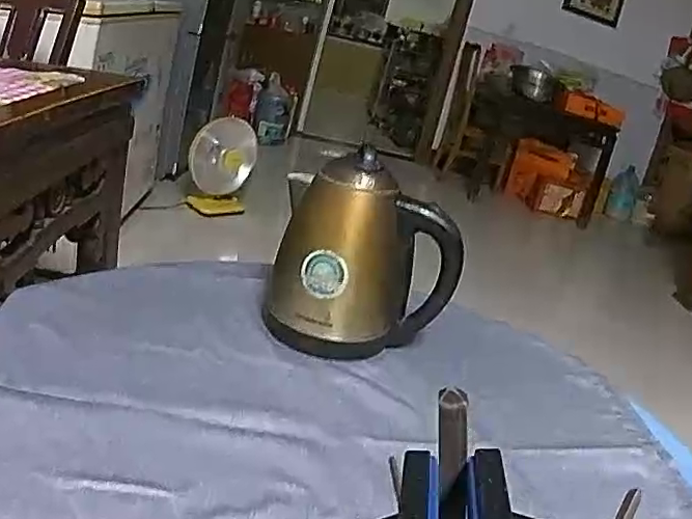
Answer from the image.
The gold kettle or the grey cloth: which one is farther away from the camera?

The farther one is the gold kettle.

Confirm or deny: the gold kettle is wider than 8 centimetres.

yes

